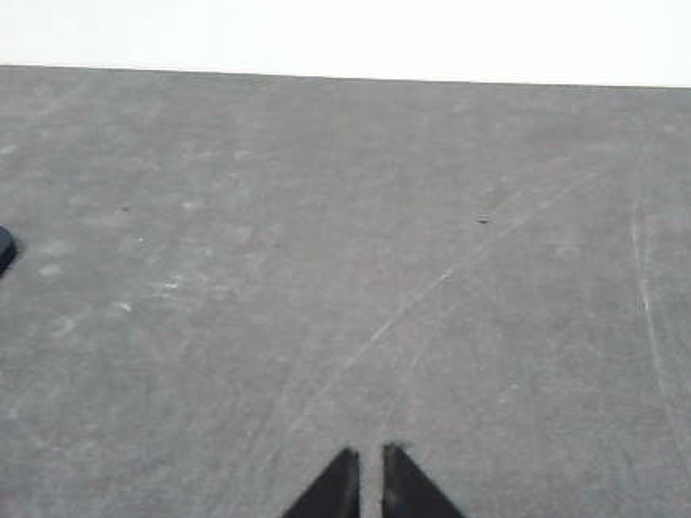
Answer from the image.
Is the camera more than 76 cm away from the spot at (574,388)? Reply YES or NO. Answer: NO
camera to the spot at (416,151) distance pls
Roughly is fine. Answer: roughly 56 cm
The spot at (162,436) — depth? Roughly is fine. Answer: roughly 29 cm
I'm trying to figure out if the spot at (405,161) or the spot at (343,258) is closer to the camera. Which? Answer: the spot at (343,258)
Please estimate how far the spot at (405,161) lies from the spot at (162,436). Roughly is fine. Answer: roughly 31 cm
